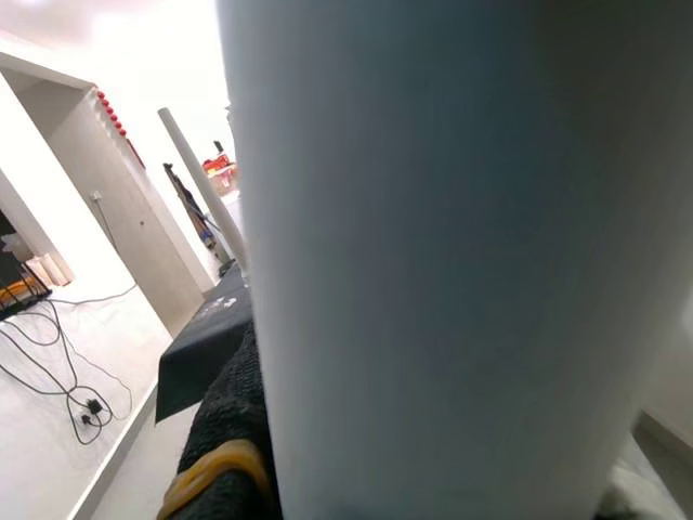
Tell me the distance from the camera to pixel (623, 55). Measure in inches. Reply in plain English.
I'd estimate 1.6 inches.
Give me the range from the camera to pixel (607, 88). Measure in inches. Reply in plain English.
Estimated at 1.6 inches.
Find which of pixel (171, 356) and pixel (425, 55) lies farther from the camera. Reply in plain English.
It's pixel (171, 356).
Can you tell how far pixel (328, 376) is from the camera in inches? Reply in plain English.
Its depth is about 2.2 inches.
what is distance between pixel (425, 55) and pixel (623, 55)
Measure in inches. Reply in plain English.
About 0.7 inches, straight-line.
Let me know the depth of pixel (298, 295). Measure in inches. Reply in plain English.
I'd estimate 2.2 inches.
what is distance of pixel (208, 494) to the camera
Measure in inches. Reply in plain English.
2.4 inches or so.
Distance between pixel (298, 295) and pixel (208, 494) please
Measure in inches. Reply in plain English.
It's about 1.3 inches.
